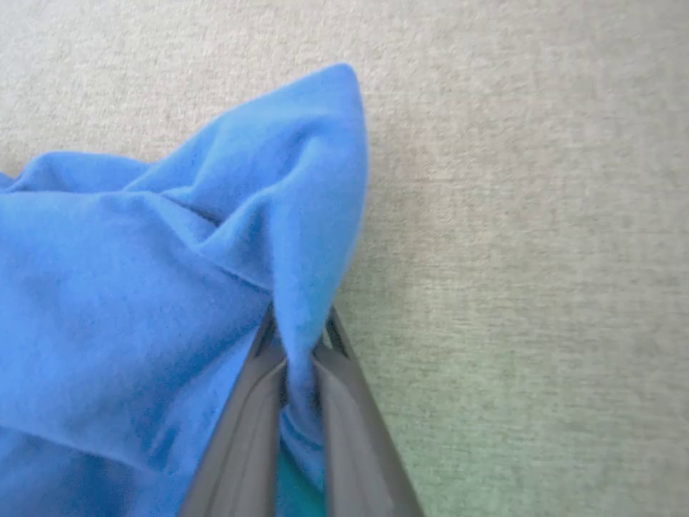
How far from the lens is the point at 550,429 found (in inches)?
4.29

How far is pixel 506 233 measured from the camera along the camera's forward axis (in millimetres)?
123

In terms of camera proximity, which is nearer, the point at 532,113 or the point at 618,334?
the point at 618,334

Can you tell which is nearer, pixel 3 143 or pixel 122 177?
pixel 122 177

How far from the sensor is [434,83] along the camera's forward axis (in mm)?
142

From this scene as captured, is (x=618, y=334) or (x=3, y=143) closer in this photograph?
(x=618, y=334)

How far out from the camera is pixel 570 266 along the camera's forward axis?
0.391ft

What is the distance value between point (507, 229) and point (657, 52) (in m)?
0.09

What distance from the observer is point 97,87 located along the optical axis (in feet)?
0.53

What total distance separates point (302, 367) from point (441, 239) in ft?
0.23

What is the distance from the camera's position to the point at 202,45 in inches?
6.40

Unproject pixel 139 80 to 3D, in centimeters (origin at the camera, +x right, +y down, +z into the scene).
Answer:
(-9.9, -8.7, 16.0)

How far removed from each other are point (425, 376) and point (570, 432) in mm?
42

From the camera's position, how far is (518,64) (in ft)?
0.47

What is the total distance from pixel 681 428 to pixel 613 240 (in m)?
0.06

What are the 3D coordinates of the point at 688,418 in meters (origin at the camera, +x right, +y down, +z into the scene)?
(0.098, 0.045, 0.107)

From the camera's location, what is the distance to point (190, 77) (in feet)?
0.51
